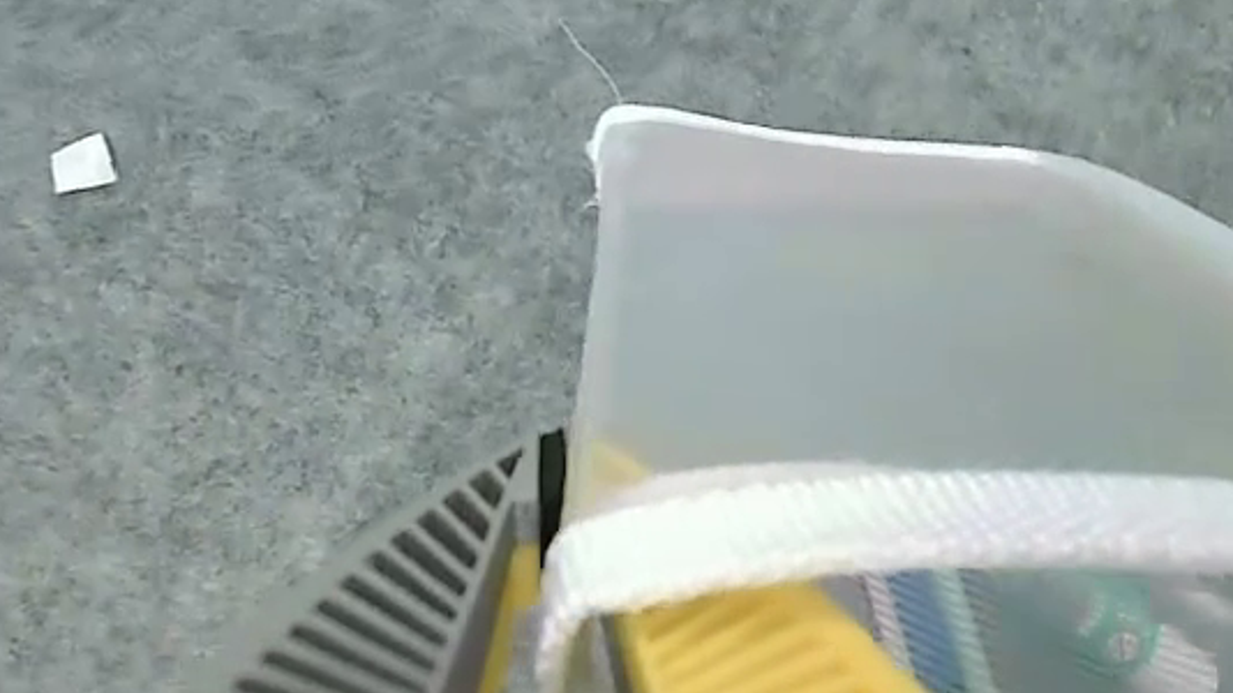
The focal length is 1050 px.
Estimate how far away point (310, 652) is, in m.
0.089
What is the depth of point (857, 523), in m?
0.100
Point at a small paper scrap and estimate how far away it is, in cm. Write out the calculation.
Position in the image: (86, 165)
Edges: (52, 172), (112, 157)
Span in pixels = √((112 - 52)² + (172 - 157)²) = 62 px
Actual span ≈ 1.5 cm
Distance = focal length × actual span / span in pixels = 1050 × 1.5 / 62 = 25.4 cm
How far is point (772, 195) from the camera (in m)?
0.278
